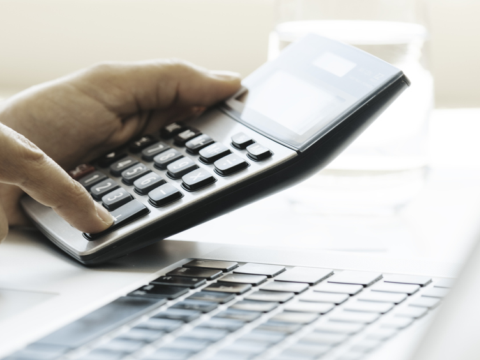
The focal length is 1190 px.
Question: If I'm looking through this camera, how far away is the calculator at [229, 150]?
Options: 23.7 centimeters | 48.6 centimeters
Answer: 48.6 centimeters

